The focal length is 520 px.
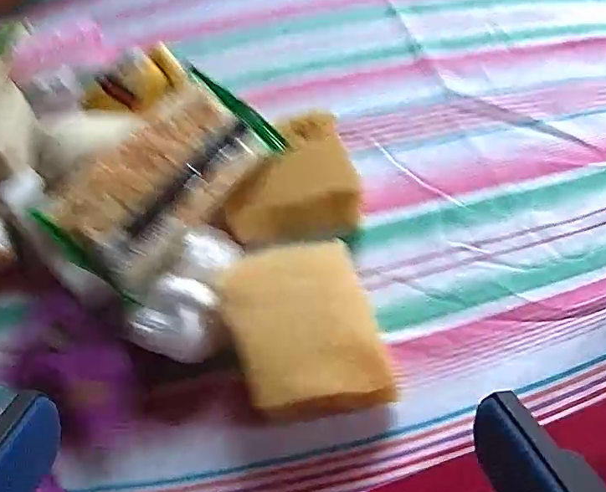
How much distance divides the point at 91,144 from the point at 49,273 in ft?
0.26

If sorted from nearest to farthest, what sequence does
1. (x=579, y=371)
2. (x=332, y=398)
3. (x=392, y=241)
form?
(x=332, y=398), (x=579, y=371), (x=392, y=241)

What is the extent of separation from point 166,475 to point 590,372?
0.20 metres

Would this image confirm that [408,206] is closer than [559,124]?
Yes

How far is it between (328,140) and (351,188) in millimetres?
33

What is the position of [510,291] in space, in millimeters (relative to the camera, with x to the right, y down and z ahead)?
(103, 22, 239)

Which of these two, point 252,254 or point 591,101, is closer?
point 252,254

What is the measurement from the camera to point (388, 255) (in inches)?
9.97

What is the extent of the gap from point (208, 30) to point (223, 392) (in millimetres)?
260

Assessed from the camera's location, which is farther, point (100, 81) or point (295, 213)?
point (100, 81)

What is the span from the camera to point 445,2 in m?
0.36

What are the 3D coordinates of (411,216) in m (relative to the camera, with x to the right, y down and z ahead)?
(0.057, -0.015, 0.265)

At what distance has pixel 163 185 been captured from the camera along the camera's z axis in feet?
0.68

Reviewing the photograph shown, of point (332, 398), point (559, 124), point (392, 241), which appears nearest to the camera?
point (332, 398)

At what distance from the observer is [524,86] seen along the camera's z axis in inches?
12.26

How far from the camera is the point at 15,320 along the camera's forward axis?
9.50 inches

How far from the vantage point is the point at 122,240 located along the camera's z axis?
198mm

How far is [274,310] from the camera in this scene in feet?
0.67

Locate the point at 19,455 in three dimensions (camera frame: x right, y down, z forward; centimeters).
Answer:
(-5.7, 4.3, 8.7)

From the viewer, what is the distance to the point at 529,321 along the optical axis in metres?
0.23

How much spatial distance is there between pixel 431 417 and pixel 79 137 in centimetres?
20.4

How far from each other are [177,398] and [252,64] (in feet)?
0.72

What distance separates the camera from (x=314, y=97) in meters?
0.31
